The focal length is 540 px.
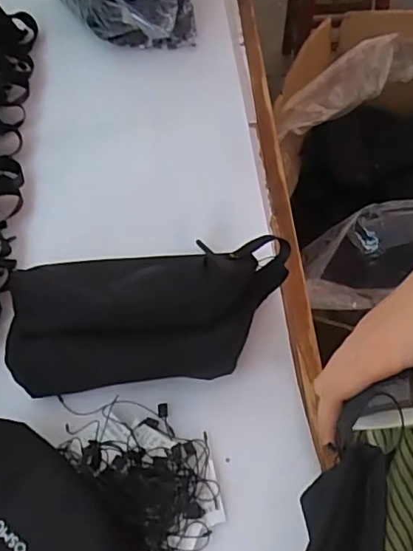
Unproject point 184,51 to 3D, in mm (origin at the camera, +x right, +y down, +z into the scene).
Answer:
(-24, -254, 621)

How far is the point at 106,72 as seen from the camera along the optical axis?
59.1 centimetres

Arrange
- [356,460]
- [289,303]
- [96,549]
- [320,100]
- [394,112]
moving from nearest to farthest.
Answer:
[356,460], [96,549], [289,303], [320,100], [394,112]

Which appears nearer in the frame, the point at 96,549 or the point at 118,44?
the point at 96,549

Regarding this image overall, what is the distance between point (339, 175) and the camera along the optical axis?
100.5 centimetres

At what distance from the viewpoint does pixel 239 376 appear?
42.5 centimetres

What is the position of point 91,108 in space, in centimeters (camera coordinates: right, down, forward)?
(-11.7, -17.0, 56.9)

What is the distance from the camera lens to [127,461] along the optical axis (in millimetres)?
382

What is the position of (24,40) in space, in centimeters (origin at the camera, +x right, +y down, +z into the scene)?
(-20.5, -26.8, 63.9)

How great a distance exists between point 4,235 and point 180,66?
26.2 cm

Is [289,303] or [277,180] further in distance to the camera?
[277,180]

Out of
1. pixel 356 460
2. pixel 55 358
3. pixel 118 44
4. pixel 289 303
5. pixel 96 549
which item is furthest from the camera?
pixel 118 44

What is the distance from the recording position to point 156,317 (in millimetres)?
390

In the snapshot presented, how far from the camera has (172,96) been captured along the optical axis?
22.82 inches

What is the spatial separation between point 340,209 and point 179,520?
767mm

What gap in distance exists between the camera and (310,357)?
431 millimetres

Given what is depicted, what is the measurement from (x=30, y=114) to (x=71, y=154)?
0.267ft

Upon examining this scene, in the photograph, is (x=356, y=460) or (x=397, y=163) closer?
(x=356, y=460)

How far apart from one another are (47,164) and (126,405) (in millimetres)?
272

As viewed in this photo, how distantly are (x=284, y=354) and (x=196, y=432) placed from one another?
9.2 cm

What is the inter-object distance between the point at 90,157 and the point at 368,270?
12.92 inches

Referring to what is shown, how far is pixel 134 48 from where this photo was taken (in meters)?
0.622

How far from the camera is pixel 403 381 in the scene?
1.122 ft
